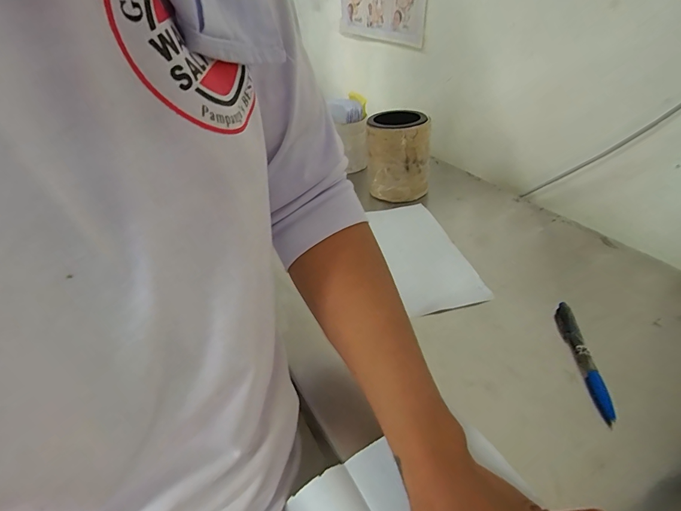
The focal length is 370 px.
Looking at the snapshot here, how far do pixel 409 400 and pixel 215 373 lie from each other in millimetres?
136

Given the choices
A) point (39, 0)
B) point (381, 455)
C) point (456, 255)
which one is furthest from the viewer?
point (456, 255)

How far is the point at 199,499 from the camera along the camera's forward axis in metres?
0.198

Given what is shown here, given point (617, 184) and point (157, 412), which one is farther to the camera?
point (617, 184)

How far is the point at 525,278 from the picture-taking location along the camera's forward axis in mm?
451

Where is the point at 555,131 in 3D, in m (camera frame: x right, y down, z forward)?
(0.416, -0.241, 0.709)

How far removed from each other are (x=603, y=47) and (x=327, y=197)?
0.471 meters

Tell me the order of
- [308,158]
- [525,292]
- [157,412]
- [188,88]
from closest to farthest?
1. [188,88]
2. [157,412]
3. [308,158]
4. [525,292]

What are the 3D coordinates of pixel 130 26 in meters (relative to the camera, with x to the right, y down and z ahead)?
(-0.072, -0.079, 0.125)

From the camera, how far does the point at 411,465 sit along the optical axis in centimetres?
23.9

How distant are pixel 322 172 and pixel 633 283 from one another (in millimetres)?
397

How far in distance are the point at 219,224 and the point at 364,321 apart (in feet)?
0.459

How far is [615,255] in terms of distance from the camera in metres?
0.459

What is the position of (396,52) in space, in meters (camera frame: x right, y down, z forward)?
(0.127, -0.461, 0.828)

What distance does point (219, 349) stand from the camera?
0.601 feet

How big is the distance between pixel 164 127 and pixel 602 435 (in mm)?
383

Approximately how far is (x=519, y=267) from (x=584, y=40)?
14.08 inches

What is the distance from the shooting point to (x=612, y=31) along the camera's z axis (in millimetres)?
450

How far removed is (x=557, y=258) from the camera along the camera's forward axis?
1.571ft

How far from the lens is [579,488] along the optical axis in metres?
0.272

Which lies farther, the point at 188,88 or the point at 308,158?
the point at 308,158

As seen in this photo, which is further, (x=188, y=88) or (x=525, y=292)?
(x=525, y=292)

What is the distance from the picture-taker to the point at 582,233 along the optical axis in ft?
1.654
